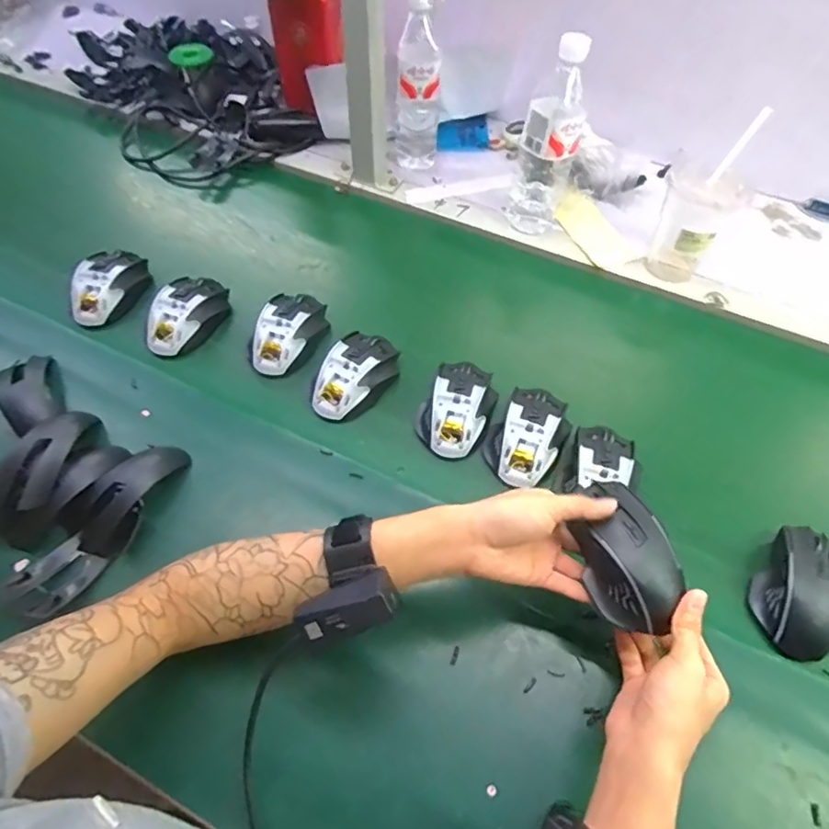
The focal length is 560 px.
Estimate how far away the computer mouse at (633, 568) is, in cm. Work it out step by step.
Edges: (593, 483), (656, 635)
Real size ≈ 12.5 cm
Apparent size = √((656 - 593)² + (635 - 483)²) = 165 px
Distance = focal length · real size / apparent size = 560 · 12.5 / 165 = 42.4 cm
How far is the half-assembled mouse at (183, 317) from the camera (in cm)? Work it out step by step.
Edges: (148, 312), (231, 312)
Real size ≈ 9.7 cm
Apparent size = 231 - 148 = 83 px
Distance = focal length · real size / apparent size = 560 · 9.7 / 83 = 65.4 cm
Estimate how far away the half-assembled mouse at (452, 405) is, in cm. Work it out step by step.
Edges: (475, 365), (435, 455)
Real size ≈ 10.4 cm
Apparent size = √((475 - 435)² + (455 - 365)²) = 98 px
Distance = focal length · real size / apparent size = 560 · 10.4 / 98 = 59.4 cm
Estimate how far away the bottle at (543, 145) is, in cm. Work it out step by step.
Edges: (582, 32), (525, 234)
Real size ≈ 26.3 cm
Apparent size = √((582 - 525)² + (234 - 32)²) = 210 px
Distance = focal length · real size / apparent size = 560 · 26.3 / 210 = 70.1 cm
